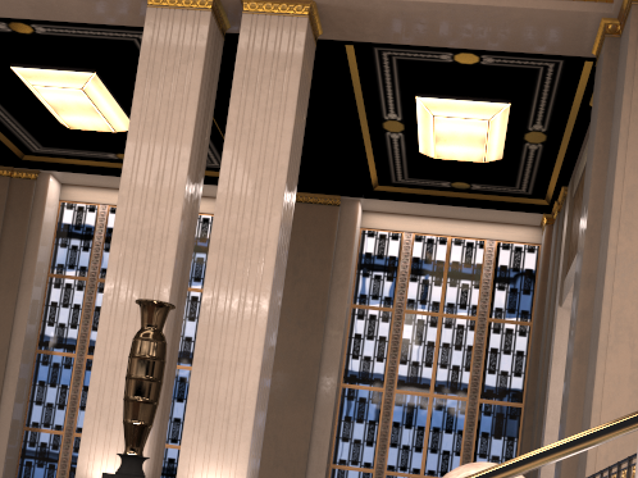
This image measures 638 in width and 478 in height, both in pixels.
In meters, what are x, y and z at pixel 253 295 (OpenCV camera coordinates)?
(-0.66, 0.57, 11.38)

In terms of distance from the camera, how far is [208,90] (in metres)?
12.4

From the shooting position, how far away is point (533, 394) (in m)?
17.4

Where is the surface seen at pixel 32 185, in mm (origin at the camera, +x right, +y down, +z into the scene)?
(-4847, -894, 19303)

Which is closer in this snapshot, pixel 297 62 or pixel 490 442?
pixel 297 62

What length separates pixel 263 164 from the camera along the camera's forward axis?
38.5 ft

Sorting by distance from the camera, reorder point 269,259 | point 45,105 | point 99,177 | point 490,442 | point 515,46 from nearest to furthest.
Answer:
point 269,259 < point 515,46 < point 45,105 < point 490,442 < point 99,177

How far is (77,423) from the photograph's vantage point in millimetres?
18751

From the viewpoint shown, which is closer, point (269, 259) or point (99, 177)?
point (269, 259)

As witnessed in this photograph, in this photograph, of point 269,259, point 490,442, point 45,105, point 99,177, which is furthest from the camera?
point 99,177

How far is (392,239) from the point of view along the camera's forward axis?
19.0 metres

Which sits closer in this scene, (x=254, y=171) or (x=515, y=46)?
(x=254, y=171)

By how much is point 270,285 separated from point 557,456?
776cm

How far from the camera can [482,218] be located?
18.8 metres

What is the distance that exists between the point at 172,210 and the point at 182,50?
1.73 m

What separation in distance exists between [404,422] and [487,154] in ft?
15.9

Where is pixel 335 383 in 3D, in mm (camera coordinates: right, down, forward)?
(257, 2301, 17867)

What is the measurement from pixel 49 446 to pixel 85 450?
798cm

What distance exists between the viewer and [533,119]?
14.9 m

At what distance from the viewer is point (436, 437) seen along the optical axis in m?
18.0

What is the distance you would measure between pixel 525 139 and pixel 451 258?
370cm

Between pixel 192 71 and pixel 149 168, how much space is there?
44.3 inches

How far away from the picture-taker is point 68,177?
19.5 m
